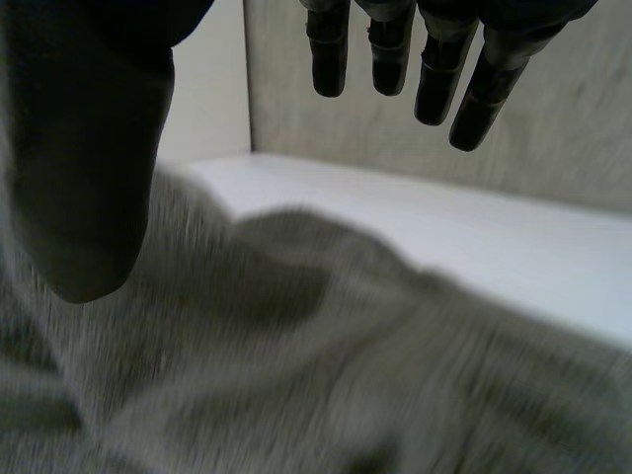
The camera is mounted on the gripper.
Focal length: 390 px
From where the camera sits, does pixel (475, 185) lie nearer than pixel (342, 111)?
Yes
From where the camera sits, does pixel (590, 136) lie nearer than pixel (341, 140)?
Yes
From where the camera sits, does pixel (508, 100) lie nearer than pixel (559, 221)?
No
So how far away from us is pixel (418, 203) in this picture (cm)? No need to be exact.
53
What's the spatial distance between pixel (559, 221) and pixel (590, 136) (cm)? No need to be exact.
12
